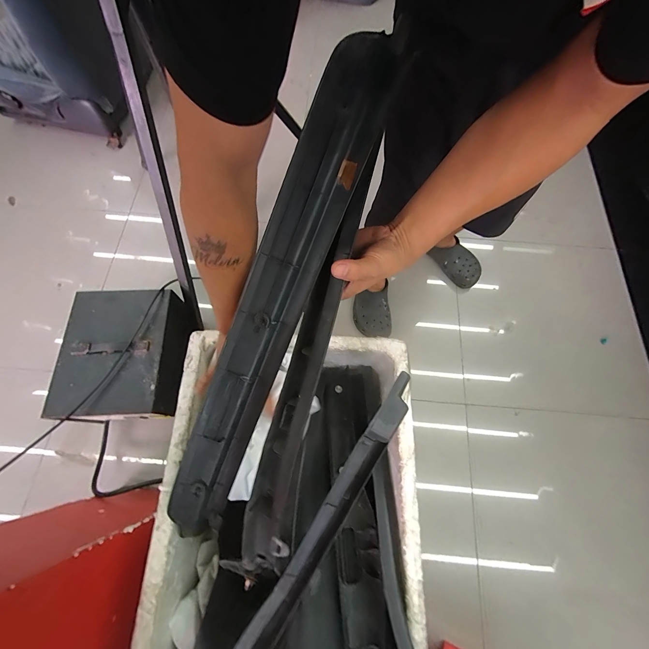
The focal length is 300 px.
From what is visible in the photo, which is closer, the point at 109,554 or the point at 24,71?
the point at 109,554

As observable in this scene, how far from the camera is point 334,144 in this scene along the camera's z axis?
335 millimetres

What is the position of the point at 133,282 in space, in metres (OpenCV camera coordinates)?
(-0.723, -0.160, 1.129)

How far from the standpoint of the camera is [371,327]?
0.928 metres

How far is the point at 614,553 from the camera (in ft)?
2.770

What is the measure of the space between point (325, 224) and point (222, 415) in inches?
11.32

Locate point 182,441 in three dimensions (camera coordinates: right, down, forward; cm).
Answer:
(-23.2, 19.1, 48.7)

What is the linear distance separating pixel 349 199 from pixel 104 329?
697 millimetres

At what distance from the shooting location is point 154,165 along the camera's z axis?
608 millimetres

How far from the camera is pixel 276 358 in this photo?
395mm

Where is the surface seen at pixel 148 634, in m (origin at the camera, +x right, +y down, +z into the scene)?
(-0.236, 0.417, 0.402)

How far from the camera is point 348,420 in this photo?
1.972 ft

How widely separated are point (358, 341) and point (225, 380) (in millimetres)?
249

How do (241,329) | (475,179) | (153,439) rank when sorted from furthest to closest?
(153,439)
(241,329)
(475,179)

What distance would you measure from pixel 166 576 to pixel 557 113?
744 mm

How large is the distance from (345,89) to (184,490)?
0.546 metres

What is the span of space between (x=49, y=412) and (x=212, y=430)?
51.3cm

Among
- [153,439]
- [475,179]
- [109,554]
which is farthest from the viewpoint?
[153,439]

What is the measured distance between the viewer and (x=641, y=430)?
0.964 m

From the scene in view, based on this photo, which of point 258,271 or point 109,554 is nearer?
point 258,271

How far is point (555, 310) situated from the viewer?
3.905ft

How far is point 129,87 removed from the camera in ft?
1.739

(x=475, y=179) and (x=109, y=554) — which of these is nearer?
(x=475, y=179)
